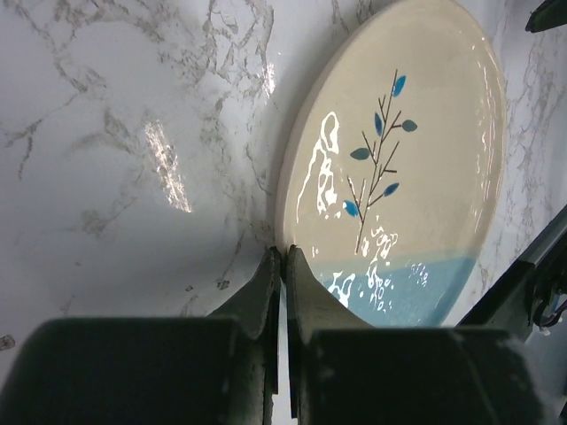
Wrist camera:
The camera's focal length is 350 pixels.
Input: What's the range from the camera to the surface at 353,51? Tell me briefly.
Output: Its depth is about 0.153 m.
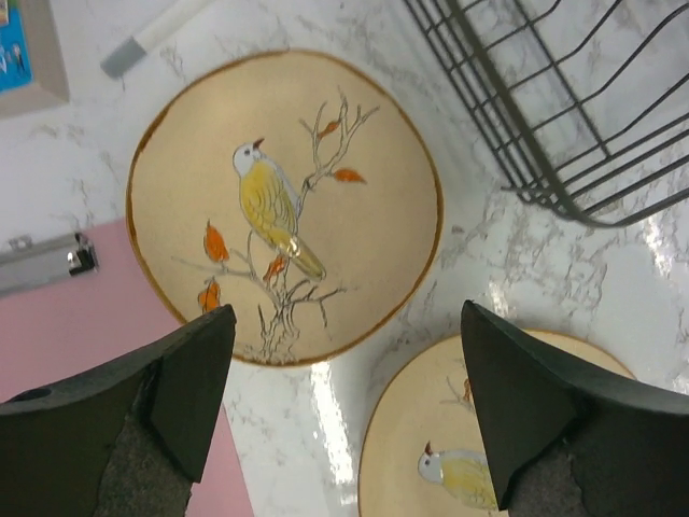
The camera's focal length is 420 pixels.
Input: What's the range from the camera to the surface at 324,49? Tell me briefly.
Output: Its depth is about 0.294 m.
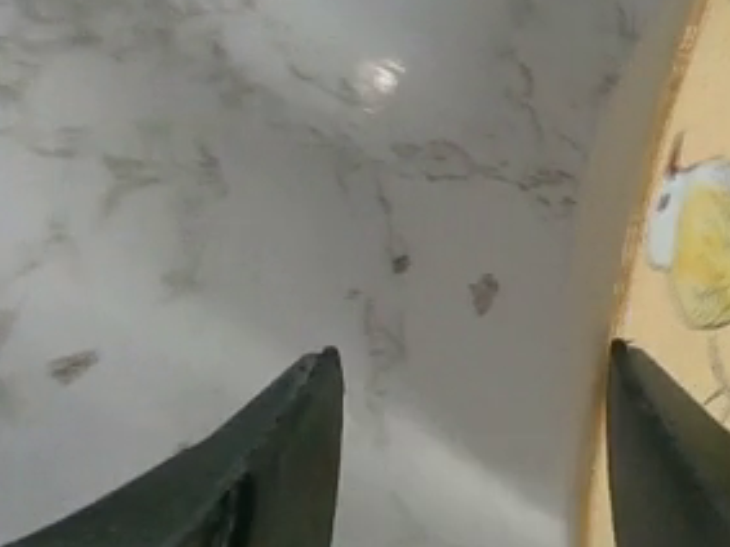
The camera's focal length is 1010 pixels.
Input: What's the range from the camera to the surface at 540,169? Tell me briefly.
Output: Its depth is about 0.274 m.
